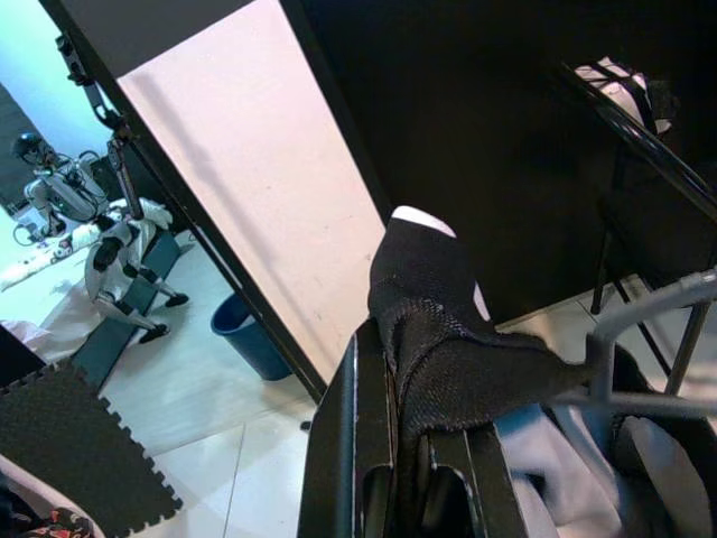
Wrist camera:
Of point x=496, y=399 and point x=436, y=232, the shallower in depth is point x=496, y=399.
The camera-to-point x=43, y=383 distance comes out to 1067 mm.
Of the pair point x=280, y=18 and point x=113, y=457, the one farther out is point x=113, y=457.
